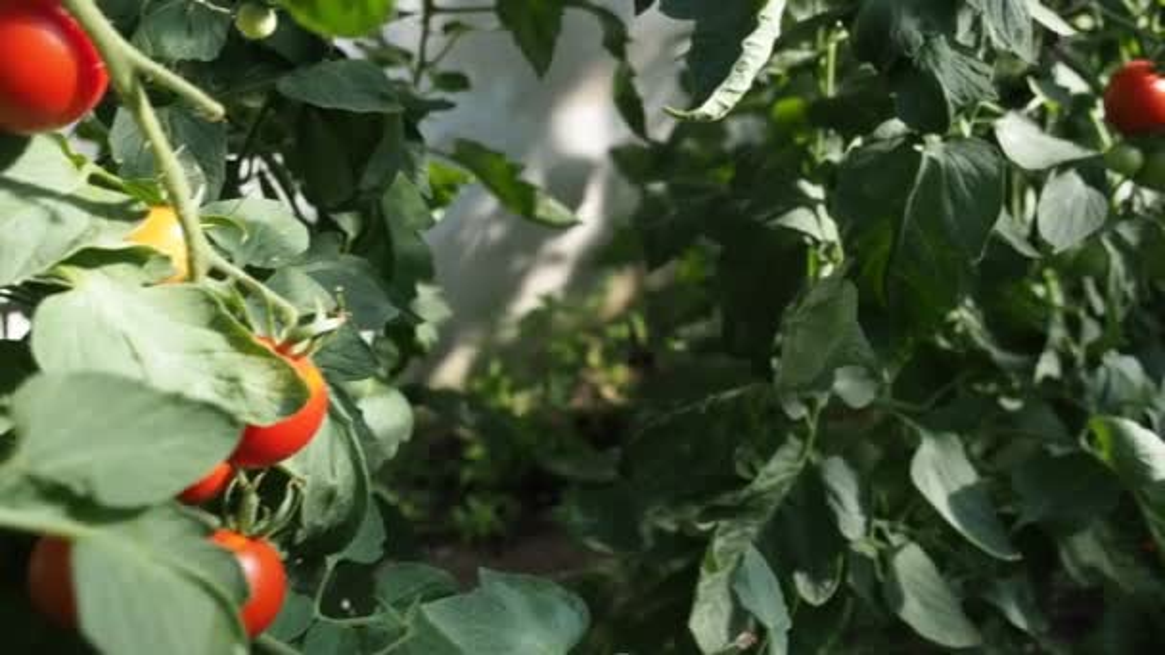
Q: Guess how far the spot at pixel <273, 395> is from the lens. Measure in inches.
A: 24.9
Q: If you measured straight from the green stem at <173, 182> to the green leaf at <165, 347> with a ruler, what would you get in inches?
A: 2.0
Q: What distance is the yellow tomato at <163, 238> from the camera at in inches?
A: 26.8
